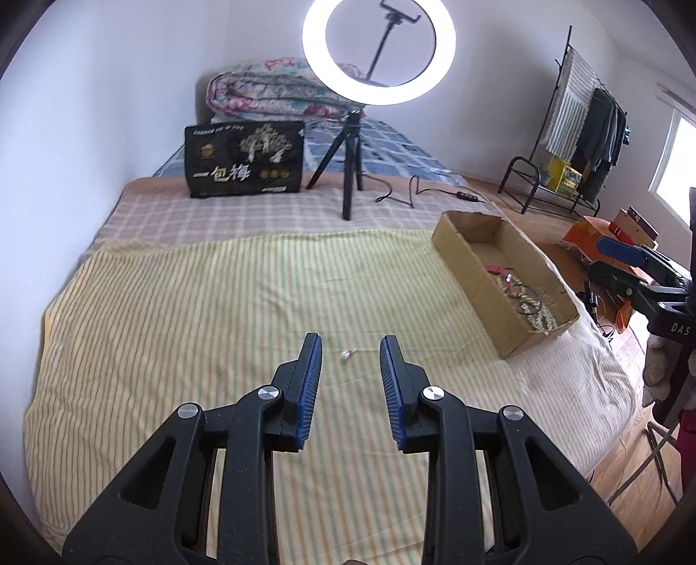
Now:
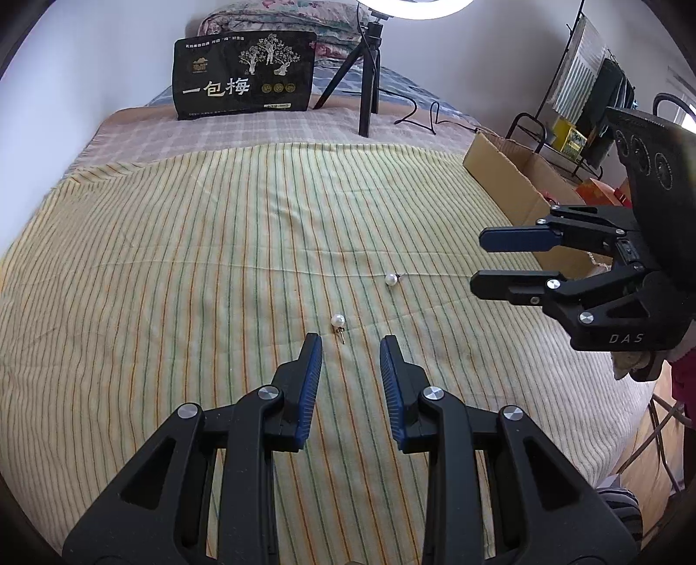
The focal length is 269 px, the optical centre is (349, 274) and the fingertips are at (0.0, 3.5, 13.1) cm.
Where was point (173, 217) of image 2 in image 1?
[194, 300]
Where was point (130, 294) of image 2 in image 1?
[167, 355]
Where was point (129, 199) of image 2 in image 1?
[159, 279]
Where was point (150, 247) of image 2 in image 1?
[179, 322]
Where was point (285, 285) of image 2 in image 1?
[271, 358]
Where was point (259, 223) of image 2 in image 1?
[256, 310]
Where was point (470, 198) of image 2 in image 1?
[429, 277]
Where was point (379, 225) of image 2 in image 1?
[342, 311]
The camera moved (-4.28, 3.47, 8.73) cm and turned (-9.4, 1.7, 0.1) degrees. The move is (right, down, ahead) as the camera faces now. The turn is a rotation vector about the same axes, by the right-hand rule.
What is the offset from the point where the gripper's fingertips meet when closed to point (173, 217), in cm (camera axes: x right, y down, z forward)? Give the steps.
Match in image 1: (194, 300)
Lens distortion: too large to triangulate
Depth by eye: about 19.0 cm
Right of the camera: about -15.0 cm
Down from the camera: about -4.8 cm
Offset = (right, down, depth) - fingertips = (-15.0, -4.8, 19.0) - (0.0, 3.5, 13.1) = (-15.0, -8.3, 5.9) cm
Is that point where the fingertips would close? no
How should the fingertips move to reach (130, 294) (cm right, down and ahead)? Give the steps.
Match in image 1: (167, 355)
Lens distortion: significant, but it mostly cancels in the depth
Without the rotation = (167, 355) rotated by (9.4, -1.7, -0.1) degrees = (162, 310)
Parallax in x = 162 - 130 = 32 px
Pixels from centre = 162 - 349 = -187 px
Depth = (focal length * move right - pixels from centre * move ahead) / parallax = (269 * (-4.28) - (-187) * 8.73) / 32 = (-1151.32 - (-1632.51)) / 32 = 481.19 / 32 = 15.0 cm
Right of the camera: about -16.2 cm
Down from the camera: about 1.5 cm
Offset = (right, down, depth) - fingertips = (-16.2, 1.5, 15.0) - (0.0, 3.5, 13.1) = (-16.2, -2.0, 1.9) cm
Is that point where the fingertips would close? no
